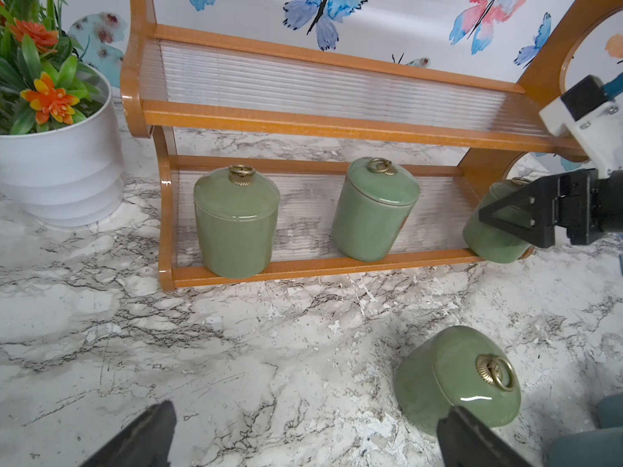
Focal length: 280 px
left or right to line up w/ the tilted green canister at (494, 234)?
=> right
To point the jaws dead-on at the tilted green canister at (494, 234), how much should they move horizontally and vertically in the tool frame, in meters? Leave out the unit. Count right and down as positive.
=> 0.231, 0.045
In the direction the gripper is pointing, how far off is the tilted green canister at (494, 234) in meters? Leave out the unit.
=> 0.254
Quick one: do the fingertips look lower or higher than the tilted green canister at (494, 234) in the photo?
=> lower
